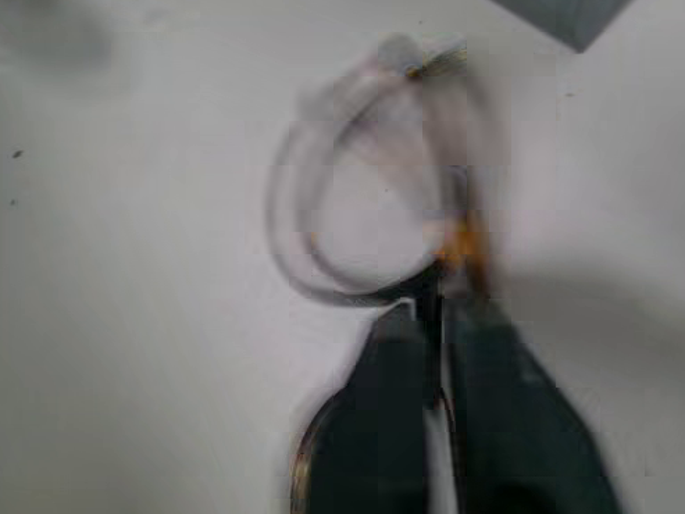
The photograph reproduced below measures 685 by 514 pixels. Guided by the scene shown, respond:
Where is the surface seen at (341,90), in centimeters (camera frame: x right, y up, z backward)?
(0.0, 4.4, -14.8)

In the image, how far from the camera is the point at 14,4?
0.674 feet

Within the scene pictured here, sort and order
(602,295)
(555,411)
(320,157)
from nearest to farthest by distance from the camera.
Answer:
(555,411) < (602,295) < (320,157)

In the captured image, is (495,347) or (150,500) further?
(150,500)

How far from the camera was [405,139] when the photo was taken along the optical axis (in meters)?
0.136

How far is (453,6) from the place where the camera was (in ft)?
0.473

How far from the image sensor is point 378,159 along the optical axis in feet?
0.451

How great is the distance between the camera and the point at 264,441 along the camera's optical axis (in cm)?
12.6

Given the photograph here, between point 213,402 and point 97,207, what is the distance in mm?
71

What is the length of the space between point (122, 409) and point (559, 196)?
11.7cm

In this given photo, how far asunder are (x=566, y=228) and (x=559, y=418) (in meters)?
0.060

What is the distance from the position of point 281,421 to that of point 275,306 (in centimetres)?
2.8

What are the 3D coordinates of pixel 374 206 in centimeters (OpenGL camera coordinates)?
(0.8, 1.2, -13.4)

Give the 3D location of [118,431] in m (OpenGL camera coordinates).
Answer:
(-0.056, -0.044, -0.138)

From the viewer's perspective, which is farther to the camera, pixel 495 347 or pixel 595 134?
pixel 595 134

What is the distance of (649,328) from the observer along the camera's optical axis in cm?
10.3

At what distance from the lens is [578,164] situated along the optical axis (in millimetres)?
119

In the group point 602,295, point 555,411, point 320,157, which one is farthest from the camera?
point 320,157

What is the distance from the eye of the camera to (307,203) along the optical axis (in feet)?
0.463

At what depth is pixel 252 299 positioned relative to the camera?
13.8cm

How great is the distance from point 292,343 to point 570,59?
94 mm

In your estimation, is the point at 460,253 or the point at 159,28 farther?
the point at 159,28

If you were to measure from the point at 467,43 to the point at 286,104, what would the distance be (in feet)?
0.165
